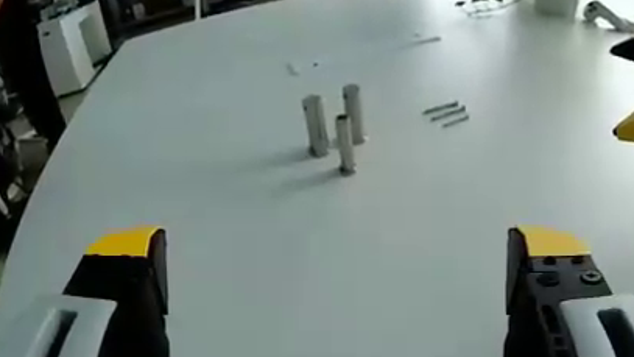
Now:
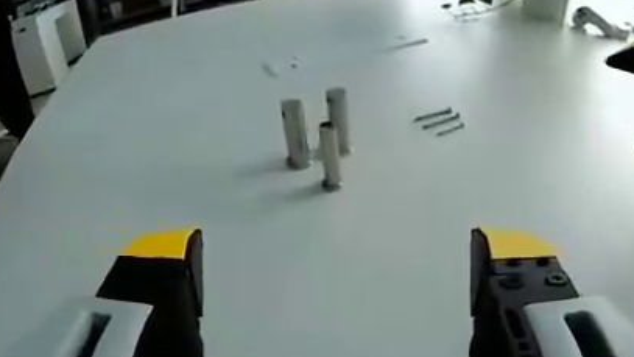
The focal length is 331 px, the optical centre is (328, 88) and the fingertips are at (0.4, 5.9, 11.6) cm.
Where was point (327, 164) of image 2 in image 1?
[343, 152]
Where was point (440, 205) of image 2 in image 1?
[448, 194]
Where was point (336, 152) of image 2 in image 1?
[350, 142]
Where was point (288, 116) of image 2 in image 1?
[310, 109]
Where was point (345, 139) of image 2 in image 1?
[359, 130]
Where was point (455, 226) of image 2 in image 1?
[463, 214]
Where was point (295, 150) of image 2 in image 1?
[315, 140]
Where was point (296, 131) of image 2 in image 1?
[317, 123]
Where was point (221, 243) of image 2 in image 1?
[237, 233]
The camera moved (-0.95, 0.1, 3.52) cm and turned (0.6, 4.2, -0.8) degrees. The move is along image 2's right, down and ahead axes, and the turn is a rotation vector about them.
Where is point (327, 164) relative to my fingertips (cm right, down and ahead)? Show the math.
Same point in image 1: (343, 152)
Lens distortion: small
Without the rotation = (343, 152) rotated by (-0.6, -4.2, 0.8) degrees = (318, 156)
Shift in x = 318 − 327 = -9 px, too small to triangulate
Estimated depth ≈ 26.9 cm
Right of the camera = (x − centre x) × depth / focal length = (327 − 328) × 26.9 / 331 = -0.1 cm
Down from the camera = (y − centre y) × depth / focal length = (164 − 88) × 26.9 / 331 = 6.2 cm
From the fingertips = (right, down, depth) − fingertips = (-0.1, 6.2, 26.9) − (0.4, 5.9, 11.6) = (-0.5, 0.3, 15.3) cm
Between the fingers? no
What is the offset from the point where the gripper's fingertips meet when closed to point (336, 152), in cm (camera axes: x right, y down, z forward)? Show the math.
Same point in image 1: (350, 142)
Lens distortion: small
Without the rotation = (350, 142) rotated by (-0.6, -4.2, 0.8) degrees = (325, 146)
Shift in x = 325 − 336 = -11 px
Pixels from centre = 325 − 328 = -3 px
Depth = (focal length × move right − pixels from centre × move ahead) / shift = (331 × (-0.95) − (-3) × 3.52) / (-11) = (-314.45 − (-10.56)) / (-11) = -303.89 / (-11) = 27.6 cm
Right of the camera = (x − centre x) × depth / focal length = (336 − 328) × 27.6 / 331 = 0.7 cm
Down from the camera = (y − centre y) × depth / focal length = (152 − 88) × 27.6 / 331 = 5.3 cm
From the fingertips = (right, down, depth) − fingertips = (0.7, 5.3, 27.6) − (0.4, 5.9, 11.6) = (0.3, -0.6, 16.0) cm
Between the fingers? no
